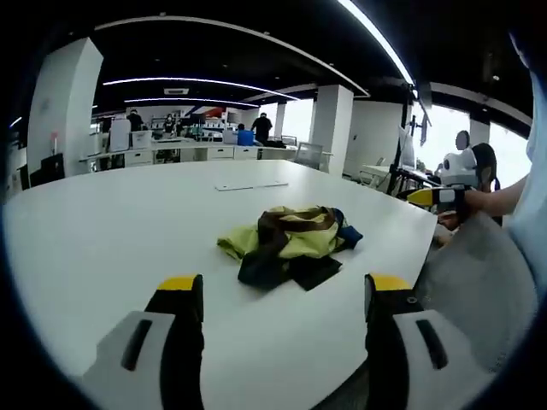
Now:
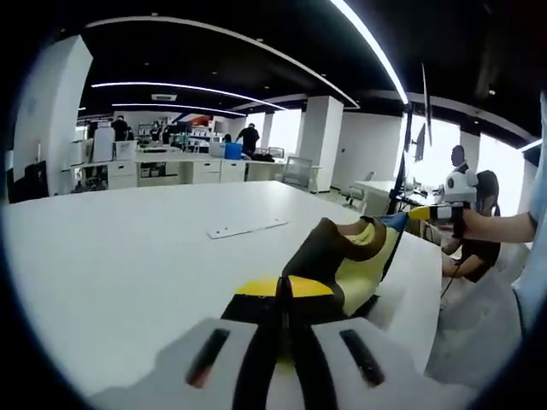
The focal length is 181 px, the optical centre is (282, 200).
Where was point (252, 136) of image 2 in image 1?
[265, 125]
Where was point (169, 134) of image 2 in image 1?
[183, 127]
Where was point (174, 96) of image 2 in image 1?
[186, 90]
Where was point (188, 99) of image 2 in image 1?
[200, 92]
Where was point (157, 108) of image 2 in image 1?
[170, 103]
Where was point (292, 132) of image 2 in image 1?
[305, 122]
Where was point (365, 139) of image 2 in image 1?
[376, 127]
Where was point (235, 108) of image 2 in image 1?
[247, 100]
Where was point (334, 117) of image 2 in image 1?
[344, 105]
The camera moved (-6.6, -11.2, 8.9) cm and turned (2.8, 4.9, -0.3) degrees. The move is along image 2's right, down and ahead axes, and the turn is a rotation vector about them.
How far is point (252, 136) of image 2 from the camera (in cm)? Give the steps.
Match in image 1: (265, 125)
Lens distortion: small
Corrected for the turn = (265, 125) rotated by (-2.8, -4.9, 0.3) degrees = (250, 134)
Parallax in x = 250 − 252 = -2 px, too small to triangulate
Depth ≈ 467.5 cm
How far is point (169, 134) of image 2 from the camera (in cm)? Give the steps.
Match in image 1: (183, 127)
Lens distortion: too large to triangulate
Depth ≈ 465.6 cm
